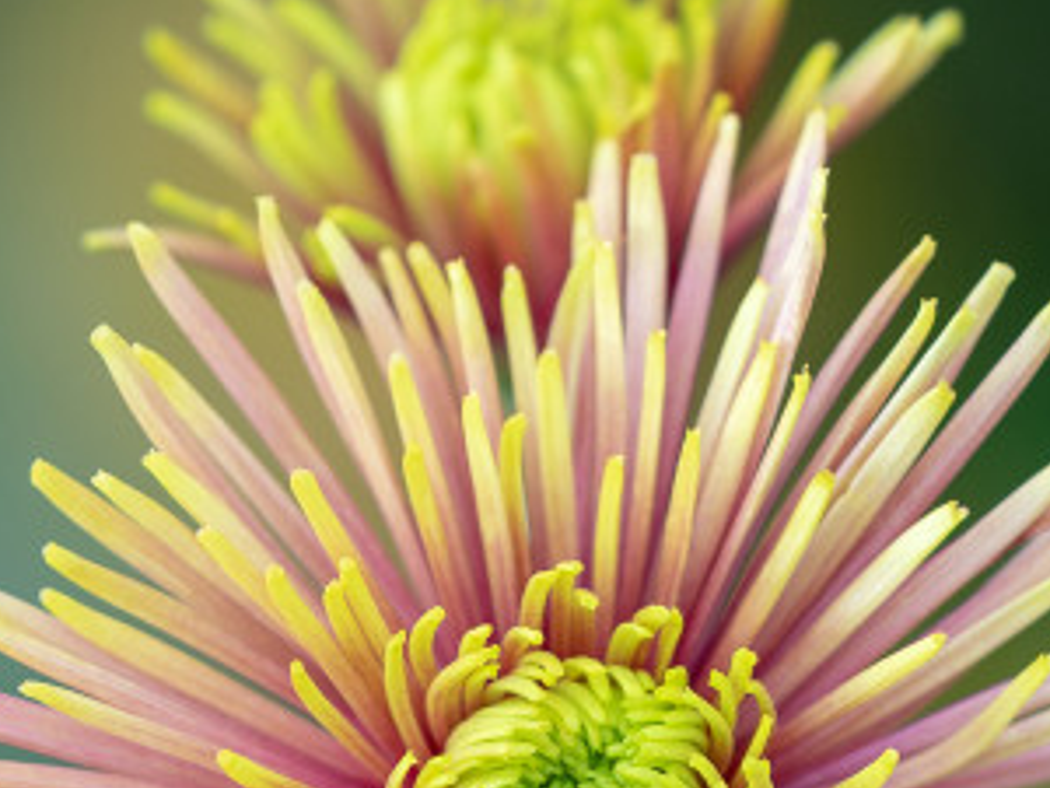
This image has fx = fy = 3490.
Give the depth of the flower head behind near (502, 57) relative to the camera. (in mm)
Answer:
215 millimetres or so.
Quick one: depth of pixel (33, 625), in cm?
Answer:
About 18.2 centimetres.
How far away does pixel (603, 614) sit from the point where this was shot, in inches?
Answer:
Pixel (603, 614) sits about 7.8 inches away.
